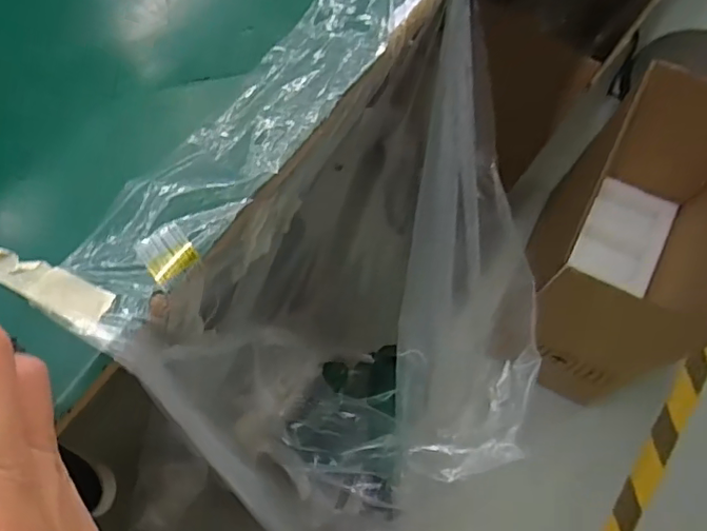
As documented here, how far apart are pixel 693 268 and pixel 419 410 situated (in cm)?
57.4

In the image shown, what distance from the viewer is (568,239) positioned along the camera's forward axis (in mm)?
839

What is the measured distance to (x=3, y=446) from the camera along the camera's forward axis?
0.131m

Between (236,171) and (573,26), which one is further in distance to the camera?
(573,26)

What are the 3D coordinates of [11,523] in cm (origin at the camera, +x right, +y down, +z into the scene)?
(-8.1, 6.1, 12.1)

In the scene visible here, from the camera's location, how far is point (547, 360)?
3.145 ft

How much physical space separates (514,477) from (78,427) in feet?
2.125

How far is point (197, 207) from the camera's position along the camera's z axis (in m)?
0.243

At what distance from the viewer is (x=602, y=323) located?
34.44 inches

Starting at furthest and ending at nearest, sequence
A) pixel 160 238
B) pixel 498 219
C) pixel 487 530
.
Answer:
pixel 487 530 > pixel 498 219 > pixel 160 238

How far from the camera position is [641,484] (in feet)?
3.297

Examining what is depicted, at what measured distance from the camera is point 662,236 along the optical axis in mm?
1103

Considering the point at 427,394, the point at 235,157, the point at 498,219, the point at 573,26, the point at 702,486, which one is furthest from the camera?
the point at 702,486

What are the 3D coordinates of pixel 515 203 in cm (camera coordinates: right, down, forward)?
(26.6, -9.8, 115.0)

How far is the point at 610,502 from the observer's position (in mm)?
959

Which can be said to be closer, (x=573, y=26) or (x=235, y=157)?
(x=235, y=157)

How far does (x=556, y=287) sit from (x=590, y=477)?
33.5 cm

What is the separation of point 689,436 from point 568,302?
946 millimetres

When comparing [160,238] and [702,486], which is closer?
[160,238]

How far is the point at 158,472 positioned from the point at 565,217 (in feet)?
2.147

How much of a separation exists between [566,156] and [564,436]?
0.468m

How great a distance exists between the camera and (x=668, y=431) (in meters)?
1.047

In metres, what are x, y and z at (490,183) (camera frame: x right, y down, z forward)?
(0.093, -0.056, 0.477)
